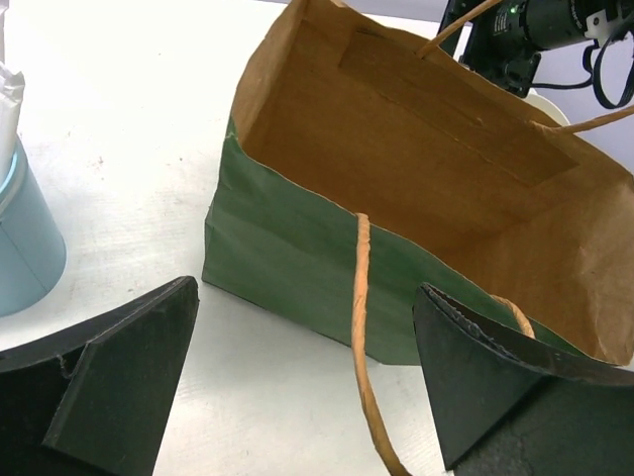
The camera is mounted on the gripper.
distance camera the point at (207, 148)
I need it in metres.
0.468 meters
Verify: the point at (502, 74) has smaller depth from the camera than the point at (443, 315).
no
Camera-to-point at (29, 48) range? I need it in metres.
0.441 meters
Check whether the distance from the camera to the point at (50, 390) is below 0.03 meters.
no
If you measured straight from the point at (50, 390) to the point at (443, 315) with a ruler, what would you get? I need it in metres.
0.093 meters
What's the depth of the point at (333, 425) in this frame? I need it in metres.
0.382 meters
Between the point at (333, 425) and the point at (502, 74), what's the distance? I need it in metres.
0.393 meters
